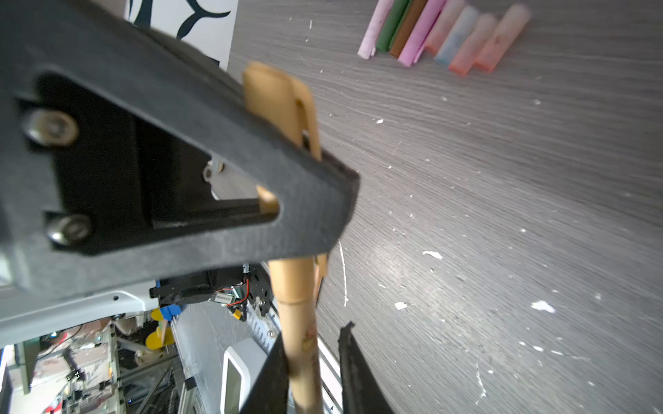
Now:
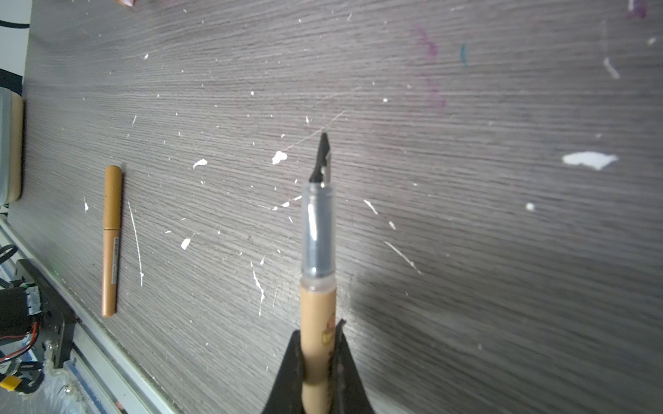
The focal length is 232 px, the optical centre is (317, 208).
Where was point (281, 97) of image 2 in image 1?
[566, 256]
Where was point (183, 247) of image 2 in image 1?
[397, 307]
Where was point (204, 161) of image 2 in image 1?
[439, 256]
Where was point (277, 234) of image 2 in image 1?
[517, 363]
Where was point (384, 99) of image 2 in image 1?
out of view
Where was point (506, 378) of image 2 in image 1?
out of view
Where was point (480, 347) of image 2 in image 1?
out of view
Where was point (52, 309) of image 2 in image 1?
[258, 274]
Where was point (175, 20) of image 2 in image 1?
[428, 103]
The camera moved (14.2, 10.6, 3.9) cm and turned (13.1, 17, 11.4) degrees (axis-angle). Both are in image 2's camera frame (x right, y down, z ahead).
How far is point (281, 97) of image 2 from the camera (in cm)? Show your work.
Match in image 1: (566, 256)
Lens distortion: small
With the camera's turn undone = (566, 256) rotated by (-13.1, -17, -11.4) degrees = (466, 261)
Shift in x = 466 - 281 = 185 px
Pixels from centre = 466 - 317 = 149 px
Depth = (focal length · move right - pixels from centre · move ahead) / shift = (232 · 14.2 - 149 · 3.9) / 185 = (3294.4 - 581.1) / 185 = 2713.3 / 185 = 14.7 cm
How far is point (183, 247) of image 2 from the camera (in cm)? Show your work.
Match in image 1: (397, 307)
Lens distortion: small
With the camera's turn undone = (397, 307) rotated by (-13.1, -17, -11.4) degrees = (354, 354)
Shift in x = 354 - 183 = 171 px
Pixels from centre = 354 - 317 = 37 px
Depth = (focal length · move right - pixels from centre · move ahead) / shift = (232 · 14.2 - 37 · 3.9) / 171 = (3294.4 - 144.3) / 171 = 3150.1 / 171 = 18.4 cm
